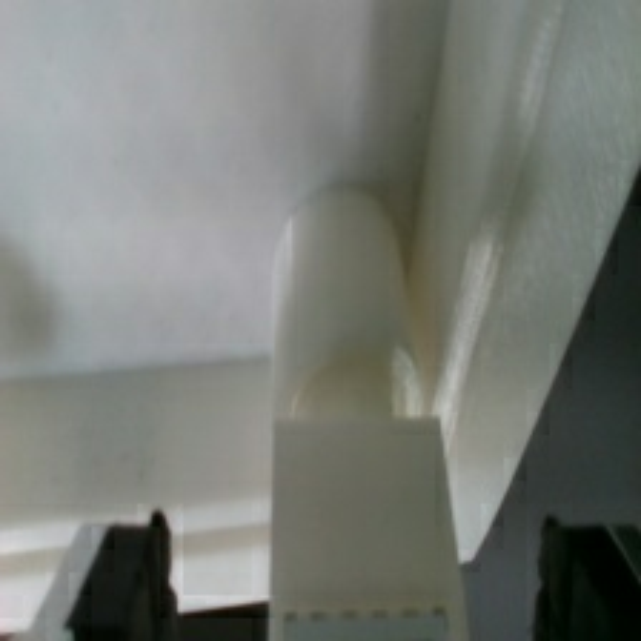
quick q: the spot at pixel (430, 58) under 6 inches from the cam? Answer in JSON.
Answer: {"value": true}
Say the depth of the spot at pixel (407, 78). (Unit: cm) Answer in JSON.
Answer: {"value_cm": 9.7}
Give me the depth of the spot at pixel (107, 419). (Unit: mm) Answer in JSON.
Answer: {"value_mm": 123}
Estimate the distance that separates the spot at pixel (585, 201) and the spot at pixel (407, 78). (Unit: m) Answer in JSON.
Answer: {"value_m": 0.037}
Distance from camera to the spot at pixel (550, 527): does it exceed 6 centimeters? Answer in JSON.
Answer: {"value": true}
